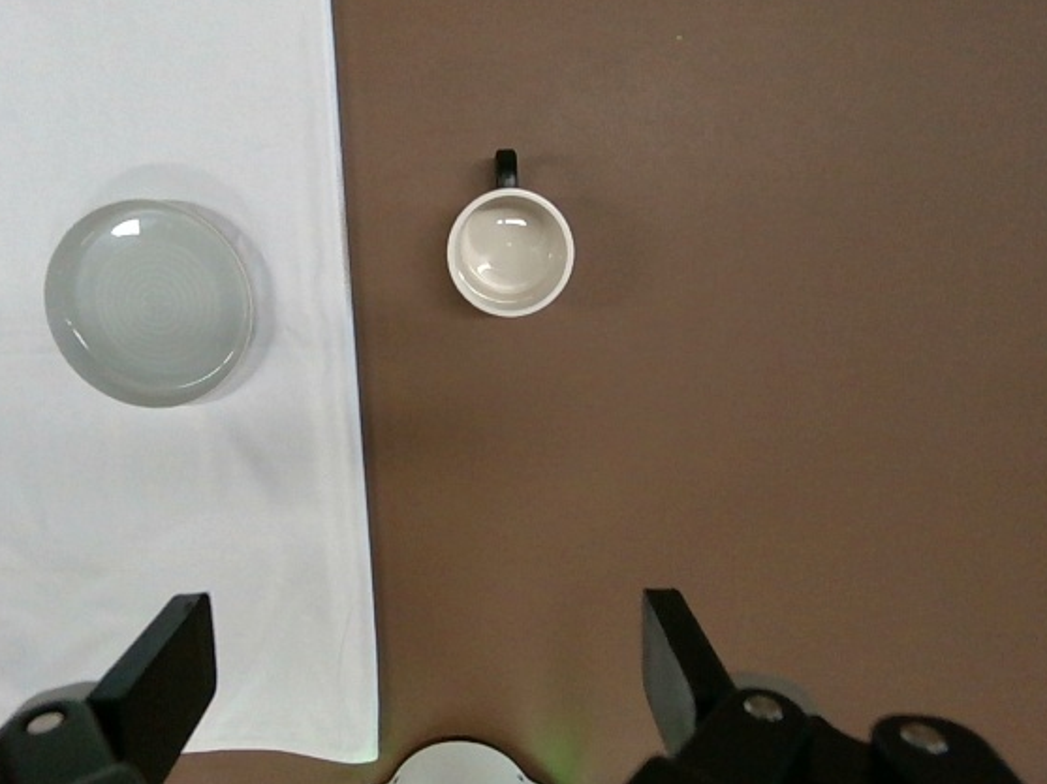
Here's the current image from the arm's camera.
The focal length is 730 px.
**Question:** Please work out how wide the gray plate is. In cm, please. Tell me briefly.
**Answer:** About 18.4 centimetres, judging by the image.

**Question:** Find the depth of the white mug. In cm, please. Answer in a sentence.
**Answer:** Its depth is about 62.7 centimetres.

